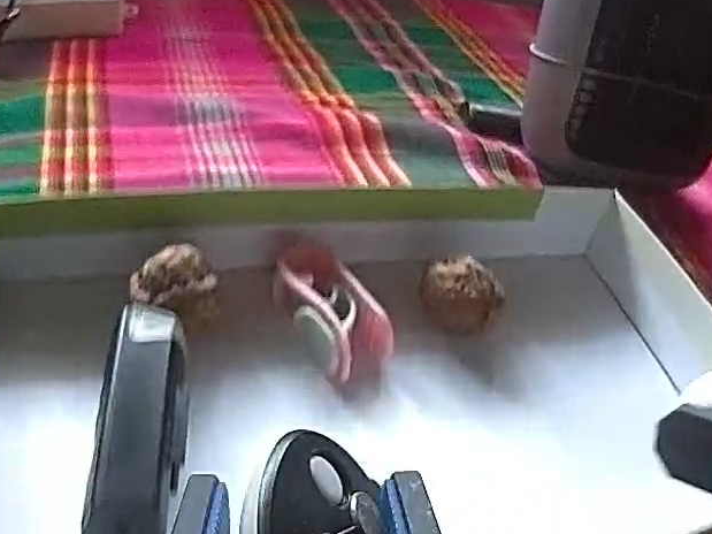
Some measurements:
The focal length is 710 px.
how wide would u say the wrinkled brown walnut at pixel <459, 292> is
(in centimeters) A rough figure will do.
I'd say 3 cm.
